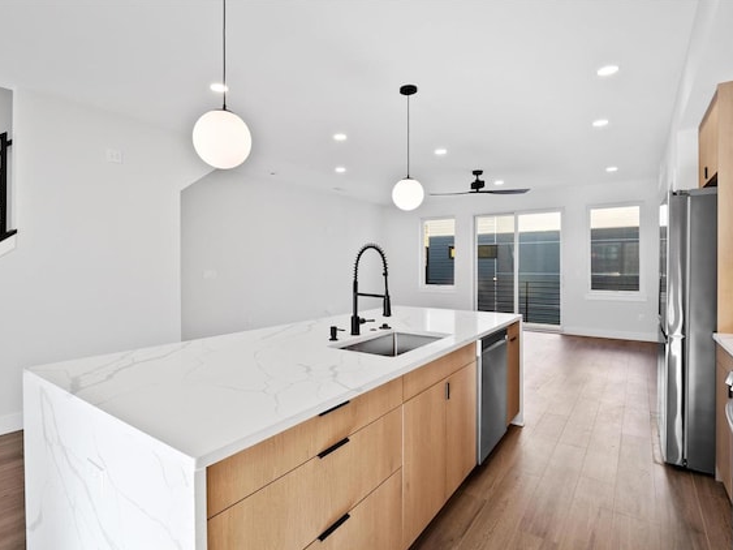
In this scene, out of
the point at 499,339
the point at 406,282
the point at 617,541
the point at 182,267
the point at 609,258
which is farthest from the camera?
the point at 406,282

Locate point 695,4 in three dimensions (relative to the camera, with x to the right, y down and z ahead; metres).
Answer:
(1.74, -1.43, 2.26)

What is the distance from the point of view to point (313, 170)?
6.03m

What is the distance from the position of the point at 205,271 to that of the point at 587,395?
4.64m

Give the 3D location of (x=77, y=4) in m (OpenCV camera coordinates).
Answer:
(-1.57, -1.47, 2.16)

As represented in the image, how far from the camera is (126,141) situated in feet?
12.3

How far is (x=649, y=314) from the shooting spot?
6.90 metres

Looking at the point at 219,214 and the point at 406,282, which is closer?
the point at 219,214

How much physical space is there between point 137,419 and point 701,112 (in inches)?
156

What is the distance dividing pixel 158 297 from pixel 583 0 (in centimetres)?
401

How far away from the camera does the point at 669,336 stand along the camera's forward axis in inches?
102

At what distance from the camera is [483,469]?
2546 mm

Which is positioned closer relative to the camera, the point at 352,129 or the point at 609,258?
the point at 352,129

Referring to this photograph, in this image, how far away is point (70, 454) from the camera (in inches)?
47.5

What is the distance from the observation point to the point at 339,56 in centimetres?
276

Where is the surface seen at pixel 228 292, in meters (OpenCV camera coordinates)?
(-1.97, 0.25, 5.74)

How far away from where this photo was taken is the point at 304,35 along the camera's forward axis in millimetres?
2508

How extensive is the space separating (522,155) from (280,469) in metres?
5.24

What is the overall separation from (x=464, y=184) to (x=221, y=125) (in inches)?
228

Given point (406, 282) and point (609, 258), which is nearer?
point (609, 258)

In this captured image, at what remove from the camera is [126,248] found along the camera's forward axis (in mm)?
3715

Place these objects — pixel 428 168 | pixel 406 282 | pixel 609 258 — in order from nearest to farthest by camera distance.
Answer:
1. pixel 428 168
2. pixel 609 258
3. pixel 406 282

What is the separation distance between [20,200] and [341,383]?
10.8 feet
